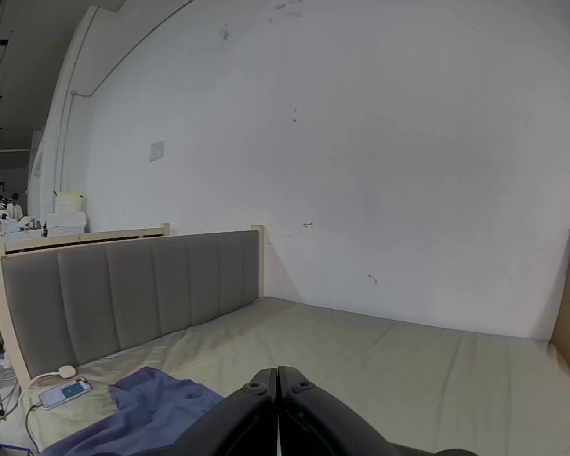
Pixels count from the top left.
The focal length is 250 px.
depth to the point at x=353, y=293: 109.9 cm.
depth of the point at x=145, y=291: 72.7 cm.
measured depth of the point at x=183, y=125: 168.6 cm.
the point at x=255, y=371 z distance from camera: 59.6 cm.
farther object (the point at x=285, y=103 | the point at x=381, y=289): The point at x=285, y=103.
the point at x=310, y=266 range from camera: 120.8 cm.
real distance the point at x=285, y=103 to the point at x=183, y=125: 86.7 cm.
